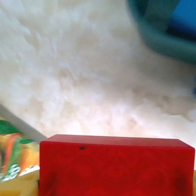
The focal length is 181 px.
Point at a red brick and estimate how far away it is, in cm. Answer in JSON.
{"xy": [116, 176], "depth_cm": 7.1}
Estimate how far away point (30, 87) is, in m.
0.230
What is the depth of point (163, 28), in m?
0.209
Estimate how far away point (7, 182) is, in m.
0.077
